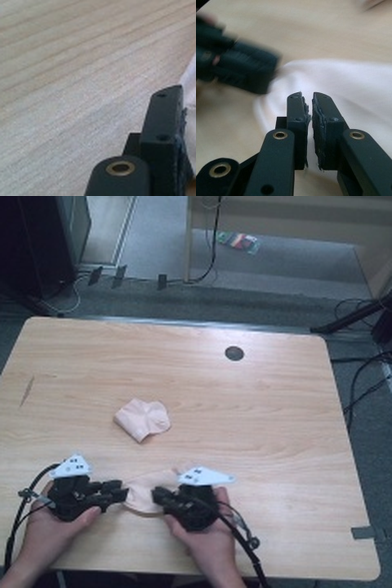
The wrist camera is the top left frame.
Q1. What distance separates pixel [174, 190] from the camera? Report lengths in cm. Digits only.
A1. 7.0

Q2. Could you estimate how far pixel [166, 59] is from the camera? Report lengths in cm. Digits only.
A2. 12.7

Q3. Pick the farther one: pixel [100, 117] or pixel [146, 163].
A3. pixel [100, 117]

Q4. What's the range from the camera to pixel [27, 52]? Report lengths in cm. Digits only.
A4. 12.0

